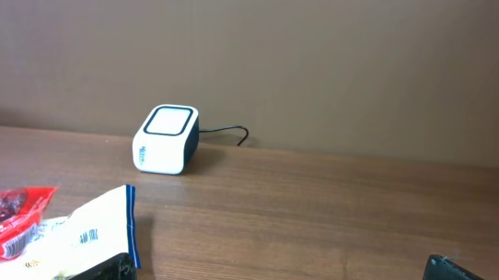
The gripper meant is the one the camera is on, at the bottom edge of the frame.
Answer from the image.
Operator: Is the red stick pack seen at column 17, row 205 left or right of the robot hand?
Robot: left
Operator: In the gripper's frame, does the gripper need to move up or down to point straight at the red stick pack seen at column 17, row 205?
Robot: down
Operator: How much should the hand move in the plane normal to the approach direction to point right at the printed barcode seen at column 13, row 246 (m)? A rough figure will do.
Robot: left: 0.25 meters, down: 0.12 meters
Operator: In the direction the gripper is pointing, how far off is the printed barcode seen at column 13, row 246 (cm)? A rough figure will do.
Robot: approx. 14 centimeters
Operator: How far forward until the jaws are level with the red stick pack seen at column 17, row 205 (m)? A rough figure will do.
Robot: approx. 0.19 meters
